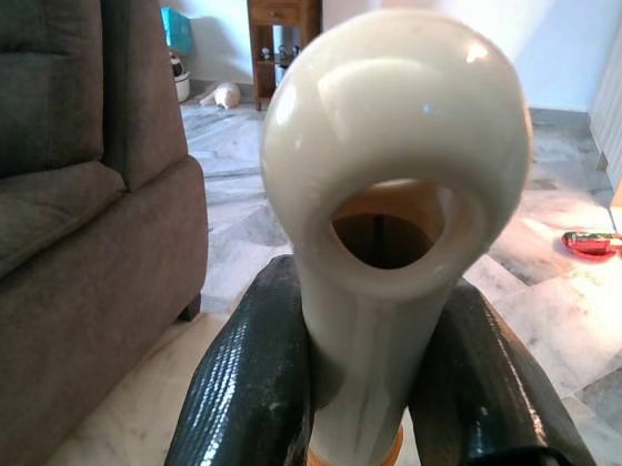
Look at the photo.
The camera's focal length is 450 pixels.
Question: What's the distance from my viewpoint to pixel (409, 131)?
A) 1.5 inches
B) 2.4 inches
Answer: B

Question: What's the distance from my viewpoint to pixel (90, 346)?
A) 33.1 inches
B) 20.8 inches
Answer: A

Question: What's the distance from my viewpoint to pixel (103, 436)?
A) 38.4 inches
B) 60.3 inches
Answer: A

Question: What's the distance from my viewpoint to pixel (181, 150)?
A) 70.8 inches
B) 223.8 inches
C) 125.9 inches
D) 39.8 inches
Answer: D

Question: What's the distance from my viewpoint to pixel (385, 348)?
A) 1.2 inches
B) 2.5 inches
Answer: B

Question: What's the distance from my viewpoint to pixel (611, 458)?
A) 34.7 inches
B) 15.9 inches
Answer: A

